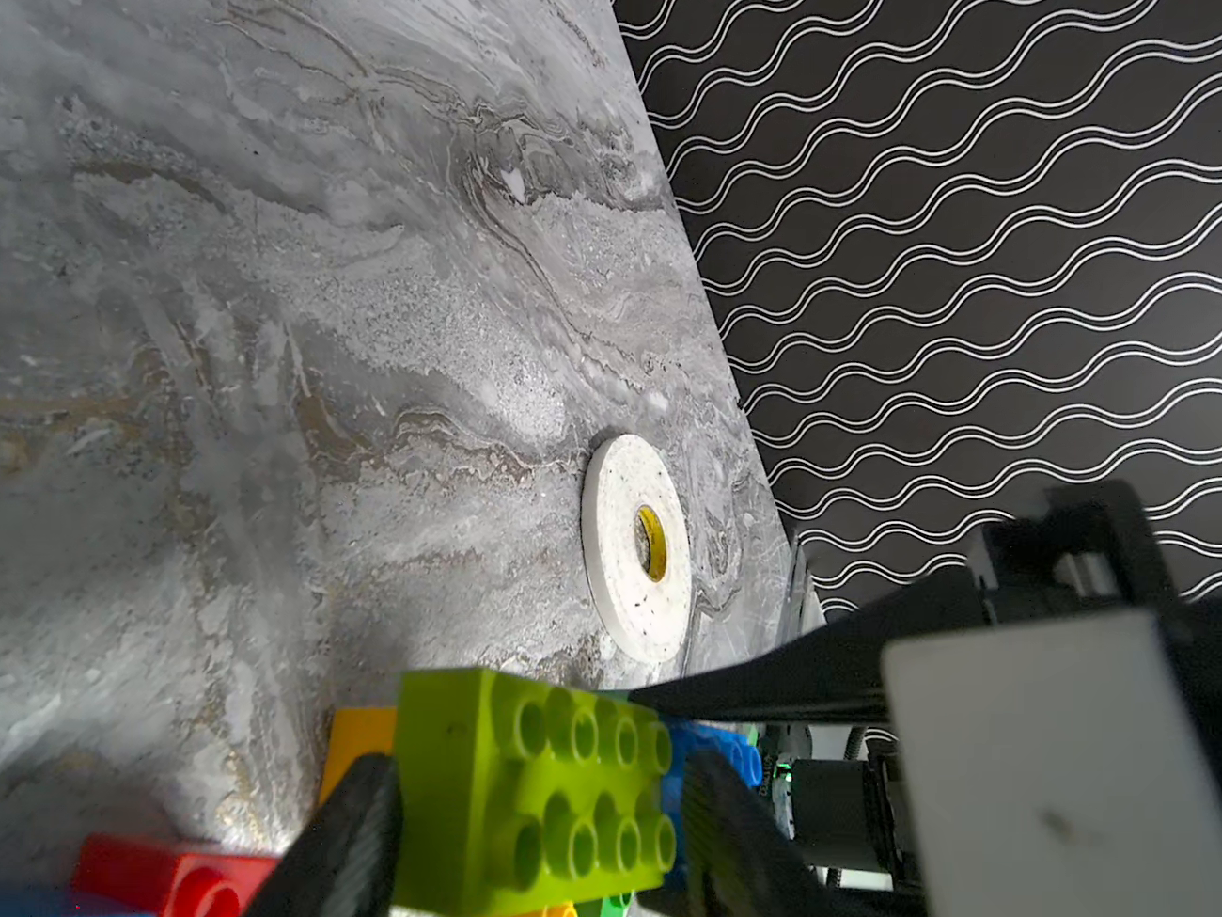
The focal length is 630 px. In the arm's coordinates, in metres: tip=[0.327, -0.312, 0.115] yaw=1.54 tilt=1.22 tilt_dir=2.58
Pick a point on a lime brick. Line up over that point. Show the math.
Lime brick: pixel (533, 766)
Going straight down, the gripper lands at: (506, 790)
Error right in the image: about 0.005 m
Error up in the image: about 0.003 m
Image right, in the arm's axes = (cos(yaw), sin(yaw)) = (cos(1.54), sin(1.54)) = (0.031, 1.000)
Image up, in the arm's axes = (-sin(yaw), cos(yaw)) = (-1.000, 0.031)
Move = error right * image right + error up * image up = 0.005 * (0.031, 1.000) + 0.003 * (-1.000, 0.031) = (-0.003, 0.005) m
New position = tip + move = (0.327, -0.312) + (-0.003, 0.005) = (0.324, -0.307) m
Length of the move = sqrt((-0.003)^2 + 0.005^2) = 0.006 m
Lined up before moving (within 0.02 m)? 0.006 < 0.02, so yes
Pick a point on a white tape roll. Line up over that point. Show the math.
White tape roll: pixel (633, 523)
Going straight down, the gripper lands at: (506, 790)
Error right in the image: about 0.215 m
Error up in the image: about 0.123 m
Image right, in the arm's axes = (cos(yaw), sin(yaw)) = (cos(1.54), sin(1.54)) = (0.031, 1.000)
Image up, in the arm's axes = (-sin(yaw), cos(yaw)) = (-1.000, 0.031)
Move = error right * image right + error up * image up = 0.215 * (0.031, 1.000) + 0.123 * (-1.000, 0.031) = (-0.116, 0.219) m
New position = tip + move = (0.327, -0.312) + (-0.116, 0.219) = (0.211, -0.093) m
Length of the move = sqrt((-0.116)^2 + 0.219^2) = 0.248 m
Lined up before moving (within 0.02 m)? 0.248 >= 0.02, so no
